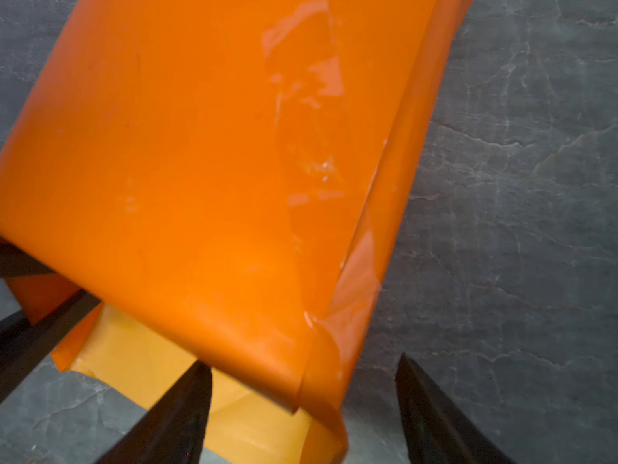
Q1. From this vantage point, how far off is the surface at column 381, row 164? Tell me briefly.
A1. Roughly 2.7 in.

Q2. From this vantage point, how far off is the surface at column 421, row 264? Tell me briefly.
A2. Roughly 5.4 in.

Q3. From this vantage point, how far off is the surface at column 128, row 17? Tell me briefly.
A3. Roughly 3.4 in.

